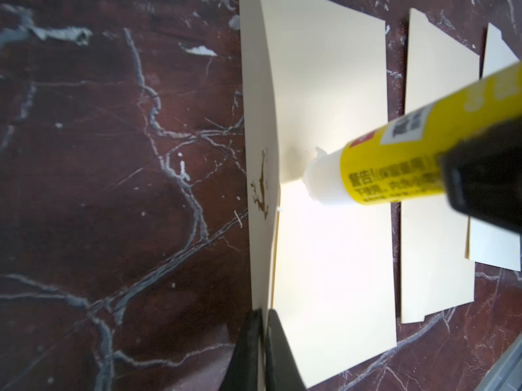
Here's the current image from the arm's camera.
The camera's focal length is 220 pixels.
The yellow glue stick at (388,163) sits 3.0 in from the gripper's fingertips.
